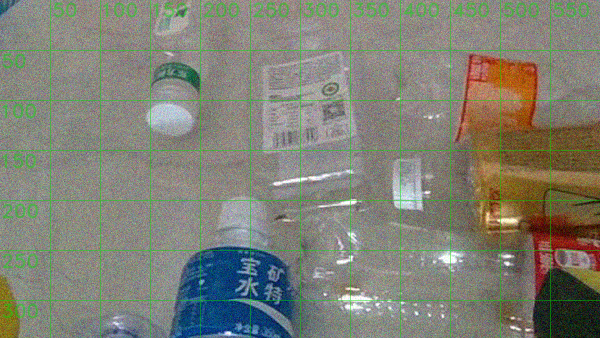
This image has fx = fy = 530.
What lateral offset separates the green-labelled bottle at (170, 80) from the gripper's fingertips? Left 8 cm.
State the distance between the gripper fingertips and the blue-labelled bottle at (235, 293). ~18 cm.
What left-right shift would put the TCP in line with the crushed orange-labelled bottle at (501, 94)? Right 14 cm.
